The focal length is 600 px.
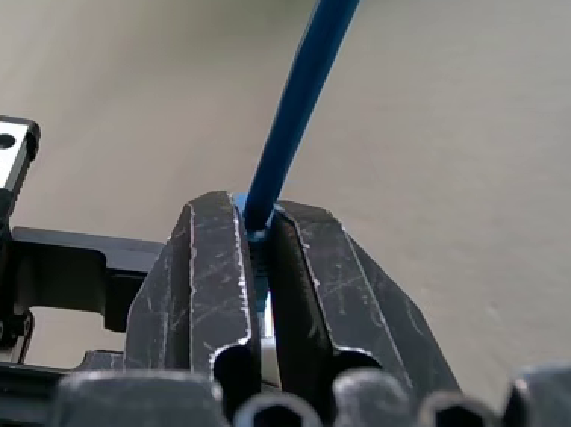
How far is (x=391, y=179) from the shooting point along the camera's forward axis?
6.42 inches

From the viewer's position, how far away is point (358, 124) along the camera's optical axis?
174 mm

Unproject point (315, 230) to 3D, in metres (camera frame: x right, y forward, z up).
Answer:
(0.004, 0.084, -0.002)

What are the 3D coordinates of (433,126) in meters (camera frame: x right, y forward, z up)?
(0.039, 0.164, 0.023)

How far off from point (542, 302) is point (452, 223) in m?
0.027

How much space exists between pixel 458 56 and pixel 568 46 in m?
0.026

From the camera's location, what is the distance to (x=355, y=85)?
0.179 m

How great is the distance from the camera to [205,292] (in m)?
0.070

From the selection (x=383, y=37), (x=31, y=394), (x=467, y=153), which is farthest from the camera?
(x=383, y=37)

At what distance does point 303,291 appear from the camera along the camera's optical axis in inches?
2.89

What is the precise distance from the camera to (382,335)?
2.68 inches

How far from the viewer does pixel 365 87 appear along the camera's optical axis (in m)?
0.178

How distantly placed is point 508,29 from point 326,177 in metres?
0.061

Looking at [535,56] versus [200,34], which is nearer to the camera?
[535,56]

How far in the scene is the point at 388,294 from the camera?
0.247 feet

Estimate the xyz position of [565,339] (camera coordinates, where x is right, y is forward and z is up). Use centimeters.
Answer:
(5.7, 13.0, -2.6)

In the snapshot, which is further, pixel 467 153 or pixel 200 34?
pixel 200 34

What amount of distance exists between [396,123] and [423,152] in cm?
1.2

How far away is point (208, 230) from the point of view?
0.272ft

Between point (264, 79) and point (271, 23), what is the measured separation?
2.3 centimetres

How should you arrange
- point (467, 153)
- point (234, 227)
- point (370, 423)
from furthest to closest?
1. point (467, 153)
2. point (234, 227)
3. point (370, 423)

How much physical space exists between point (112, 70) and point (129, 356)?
0.630 ft

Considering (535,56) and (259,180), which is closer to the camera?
(259,180)
